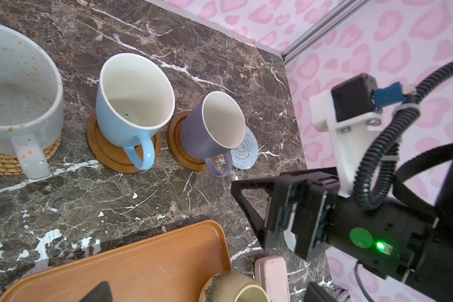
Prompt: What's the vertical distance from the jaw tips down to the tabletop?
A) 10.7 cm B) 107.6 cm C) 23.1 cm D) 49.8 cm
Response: C) 23.1 cm

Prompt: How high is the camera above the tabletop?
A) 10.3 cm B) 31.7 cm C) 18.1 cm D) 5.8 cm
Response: B) 31.7 cm

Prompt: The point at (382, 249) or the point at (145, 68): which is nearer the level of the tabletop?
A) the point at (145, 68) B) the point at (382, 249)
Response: A) the point at (145, 68)

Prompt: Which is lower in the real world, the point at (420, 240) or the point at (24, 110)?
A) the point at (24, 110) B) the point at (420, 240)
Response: A) the point at (24, 110)

